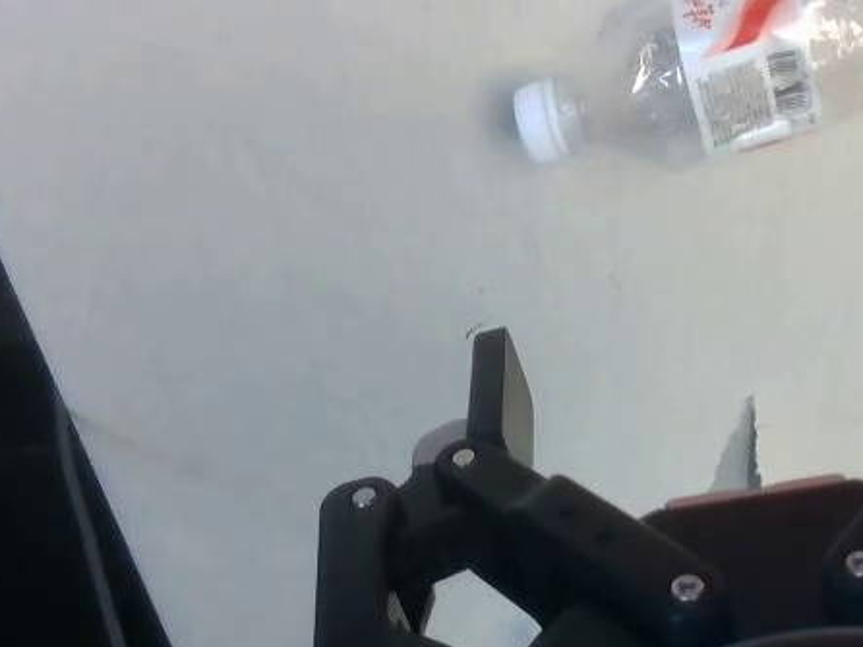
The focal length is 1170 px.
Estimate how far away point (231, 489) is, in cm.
68.6
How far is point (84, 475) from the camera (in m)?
0.710
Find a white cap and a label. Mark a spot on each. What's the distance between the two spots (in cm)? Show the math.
White cap: at (546, 130), depth ≈ 48.6 cm
Label: at (743, 49), depth ≈ 44.7 cm
Offset in the image plane ≈ 7.8 cm
Depth offset = 48.6 - 44.7 = 3.9 cm
Distance = √(offset in the image plane² + depth offset²) = √(7.8² + 3.9²) = 8.7 cm
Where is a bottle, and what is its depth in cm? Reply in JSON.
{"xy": [687, 82], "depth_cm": 45.6}
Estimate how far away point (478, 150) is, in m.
0.539
